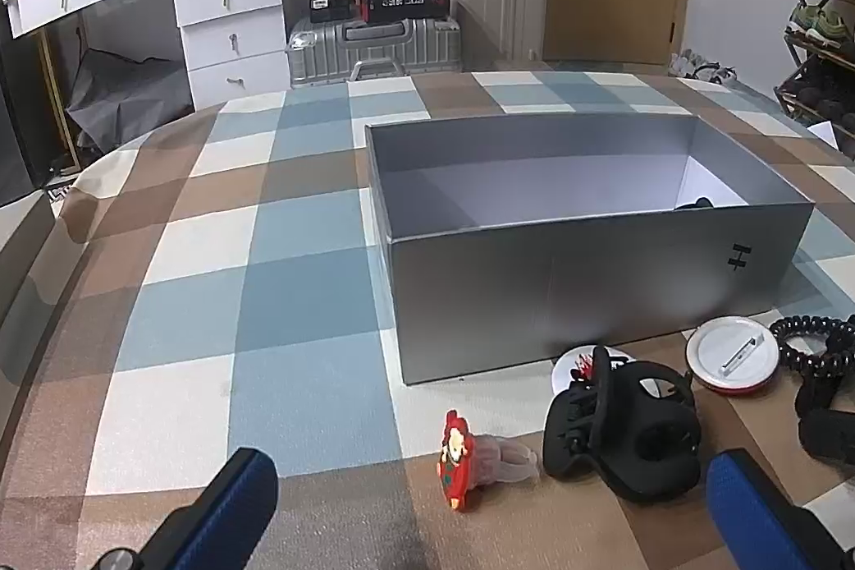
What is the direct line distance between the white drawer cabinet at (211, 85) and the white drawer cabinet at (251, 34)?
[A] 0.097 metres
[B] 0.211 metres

[B] 0.211 metres

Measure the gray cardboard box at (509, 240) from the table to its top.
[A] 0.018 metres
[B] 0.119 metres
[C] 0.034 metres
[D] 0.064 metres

[D] 0.064 metres

